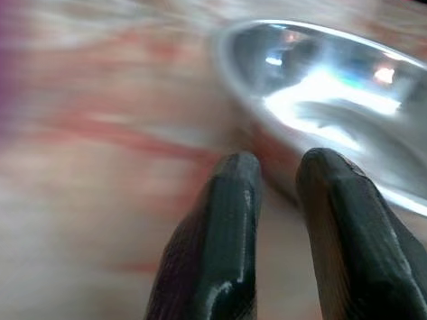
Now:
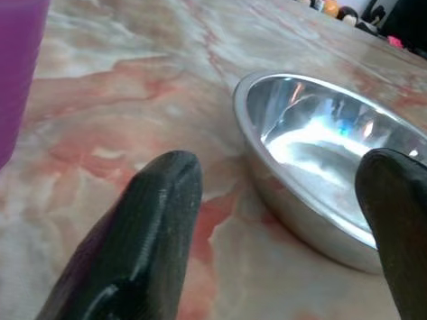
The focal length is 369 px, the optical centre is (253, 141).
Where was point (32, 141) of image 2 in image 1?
[29, 110]
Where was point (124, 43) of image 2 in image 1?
[122, 12]
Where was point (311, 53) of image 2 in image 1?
[321, 10]
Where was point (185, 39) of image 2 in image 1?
[186, 4]
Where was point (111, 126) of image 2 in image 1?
[114, 90]
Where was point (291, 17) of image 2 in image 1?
out of view
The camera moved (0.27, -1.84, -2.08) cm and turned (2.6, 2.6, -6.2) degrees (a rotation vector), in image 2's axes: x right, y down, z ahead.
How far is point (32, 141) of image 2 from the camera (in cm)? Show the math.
Match in image 1: (29, 110)
Lens distortion: small
With the camera's turn undone = (29, 110) rotated by (-2.6, -2.6, 6.2) degrees = (10, 101)
Disparity in y = 101 − 141 = -40 px
Pixels from centre = 101 − 141 = -40 px
Depth = (focal length × move down − pixels from centre × move ahead) / disparity = (369 × (-1.84) − (-40) × (-2.08)) / (-40) = (-678.96 − 83.2) / (-40) = -762.16 / (-40) = 19.1 cm
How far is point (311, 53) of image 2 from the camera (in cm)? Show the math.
Match in image 1: (321, 10)
Lens distortion: small
With the camera's turn undone = (321, 10) rotated by (-2.6, -2.6, 6.2) degrees = (316, 36)
Disparity in y = 36 − 53 = -17 px
Pixels from centre = 36 − 141 = -105 px
Depth = (focal length × move down − pixels from centre × move ahead) / disparity = (369 × (-1.84) − (-105) × (-2.08)) / (-17) = (-678.96 − 218.4) / (-17) = -897.36 / (-17) = 52.8 cm
